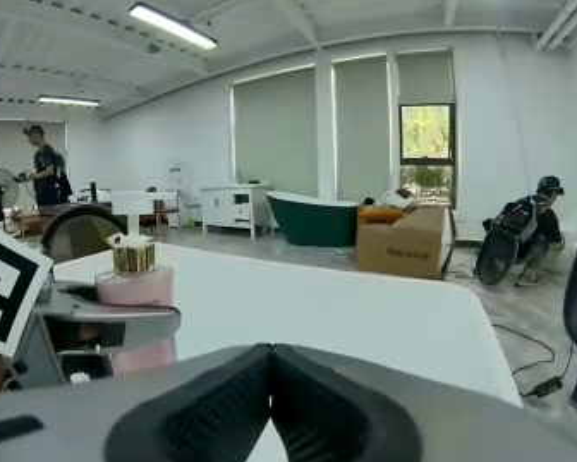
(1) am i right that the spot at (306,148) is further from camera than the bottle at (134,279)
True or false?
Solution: true
